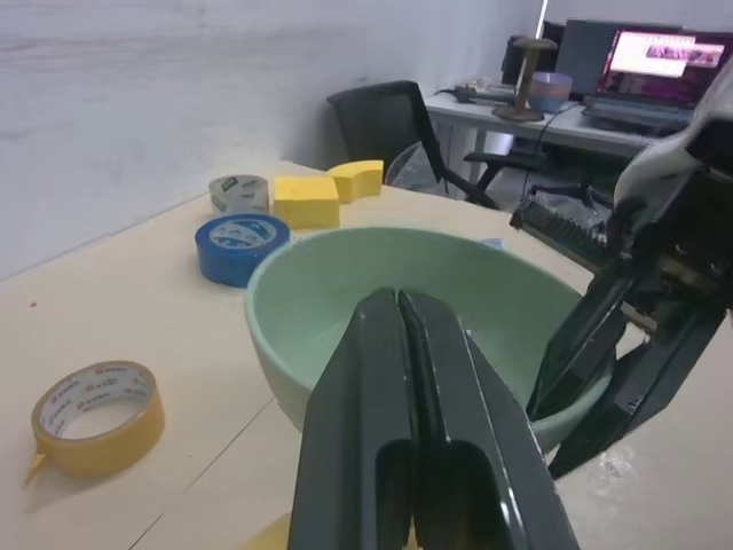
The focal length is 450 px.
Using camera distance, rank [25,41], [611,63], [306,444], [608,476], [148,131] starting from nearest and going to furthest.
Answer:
[306,444] < [608,476] < [25,41] < [148,131] < [611,63]

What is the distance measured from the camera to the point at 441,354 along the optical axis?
68mm

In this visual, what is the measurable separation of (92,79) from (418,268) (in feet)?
1.701

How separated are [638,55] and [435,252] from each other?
1.448m

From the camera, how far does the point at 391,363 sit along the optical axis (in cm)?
6.6

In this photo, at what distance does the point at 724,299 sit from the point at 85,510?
374mm

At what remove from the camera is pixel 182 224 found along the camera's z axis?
0.676 meters

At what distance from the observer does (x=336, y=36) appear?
2.960 ft

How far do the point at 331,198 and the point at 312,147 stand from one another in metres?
0.330

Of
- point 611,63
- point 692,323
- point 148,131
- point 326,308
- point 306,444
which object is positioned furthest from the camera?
point 611,63

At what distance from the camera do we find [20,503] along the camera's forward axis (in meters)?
0.303

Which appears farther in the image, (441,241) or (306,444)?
(441,241)

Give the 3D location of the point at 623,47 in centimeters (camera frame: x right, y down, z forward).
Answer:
(75.8, -67.7, 131.3)

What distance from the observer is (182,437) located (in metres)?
0.350

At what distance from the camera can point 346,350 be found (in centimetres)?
7.1

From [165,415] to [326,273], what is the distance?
230 millimetres

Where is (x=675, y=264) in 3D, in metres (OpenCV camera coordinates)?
(0.109, -0.005, 0.157)

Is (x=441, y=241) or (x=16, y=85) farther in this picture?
(x=16, y=85)

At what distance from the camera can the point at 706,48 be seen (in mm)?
1222

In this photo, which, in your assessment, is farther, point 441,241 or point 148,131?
point 148,131

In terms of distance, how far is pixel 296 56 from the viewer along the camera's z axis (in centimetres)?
83.0

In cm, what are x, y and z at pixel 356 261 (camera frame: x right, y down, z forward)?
(-0.5, -0.8, 23.4)

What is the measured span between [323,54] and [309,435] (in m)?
0.950
